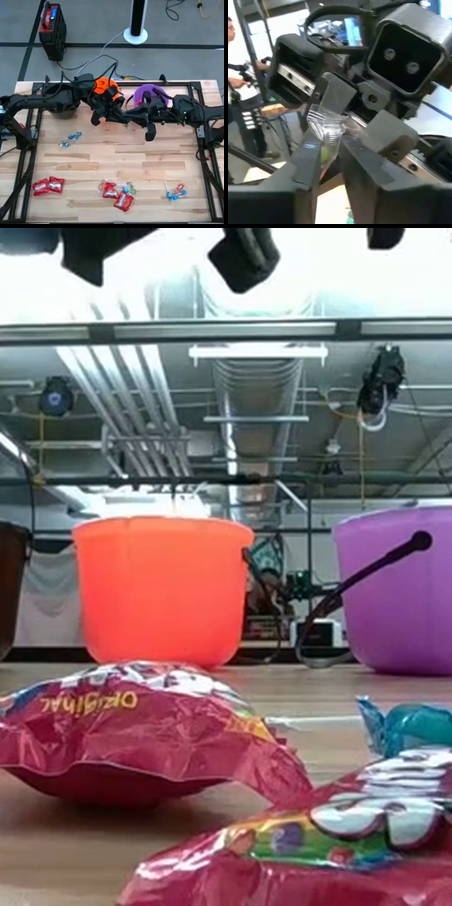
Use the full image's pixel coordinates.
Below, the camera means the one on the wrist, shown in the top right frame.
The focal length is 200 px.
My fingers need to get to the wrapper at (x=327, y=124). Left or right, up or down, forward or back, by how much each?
0.3 cm to the left / 0.2 cm up / 2.0 cm forward
